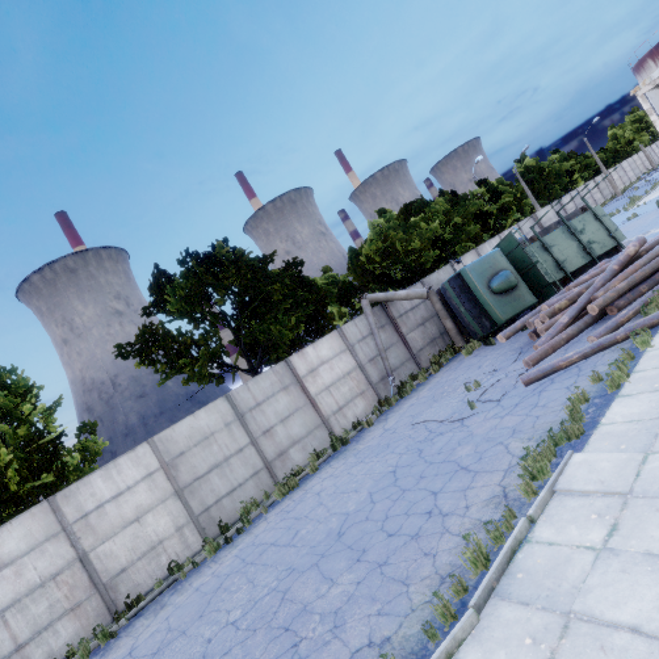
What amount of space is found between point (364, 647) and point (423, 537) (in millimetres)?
2134

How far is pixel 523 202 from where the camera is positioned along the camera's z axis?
51.9m

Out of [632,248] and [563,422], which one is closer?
[563,422]

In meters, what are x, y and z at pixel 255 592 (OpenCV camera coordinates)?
(-1.52, 5.34, 8.37)

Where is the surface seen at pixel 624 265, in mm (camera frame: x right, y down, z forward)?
(9275, -2003, 14003)

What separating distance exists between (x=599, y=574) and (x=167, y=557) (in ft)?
36.9

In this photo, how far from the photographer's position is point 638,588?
14.4ft

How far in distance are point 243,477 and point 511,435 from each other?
866 cm

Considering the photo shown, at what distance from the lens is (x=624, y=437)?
699 centimetres

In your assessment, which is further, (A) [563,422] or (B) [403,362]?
(B) [403,362]

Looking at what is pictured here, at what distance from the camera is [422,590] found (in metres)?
6.00

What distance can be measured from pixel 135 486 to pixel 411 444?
814 centimetres

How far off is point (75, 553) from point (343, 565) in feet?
26.1

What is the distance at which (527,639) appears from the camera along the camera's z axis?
4493 millimetres

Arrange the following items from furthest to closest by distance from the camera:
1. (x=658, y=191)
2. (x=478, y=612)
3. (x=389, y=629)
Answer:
1. (x=658, y=191)
2. (x=389, y=629)
3. (x=478, y=612)

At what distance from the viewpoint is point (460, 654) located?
4.72 meters

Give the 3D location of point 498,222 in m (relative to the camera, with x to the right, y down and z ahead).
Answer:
(12.78, -8.16, 33.20)

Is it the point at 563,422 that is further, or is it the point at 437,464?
the point at 437,464

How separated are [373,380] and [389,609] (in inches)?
483

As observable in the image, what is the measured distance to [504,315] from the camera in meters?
17.3

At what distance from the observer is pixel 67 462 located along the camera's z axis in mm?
12550

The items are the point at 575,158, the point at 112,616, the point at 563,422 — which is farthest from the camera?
the point at 575,158

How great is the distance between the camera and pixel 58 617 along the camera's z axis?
33.6 ft
